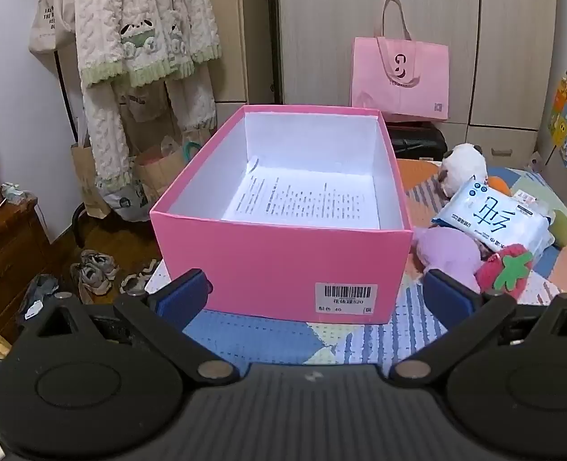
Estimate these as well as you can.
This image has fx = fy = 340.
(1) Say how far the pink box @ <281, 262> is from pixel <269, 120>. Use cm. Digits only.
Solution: 29.5
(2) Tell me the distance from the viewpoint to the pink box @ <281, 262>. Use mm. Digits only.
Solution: 257
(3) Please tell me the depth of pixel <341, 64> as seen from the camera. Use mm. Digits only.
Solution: 1022
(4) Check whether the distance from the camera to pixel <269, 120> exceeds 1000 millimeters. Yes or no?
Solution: No
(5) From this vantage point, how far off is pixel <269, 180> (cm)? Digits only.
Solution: 50.0
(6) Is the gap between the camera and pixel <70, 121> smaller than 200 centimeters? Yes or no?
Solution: Yes
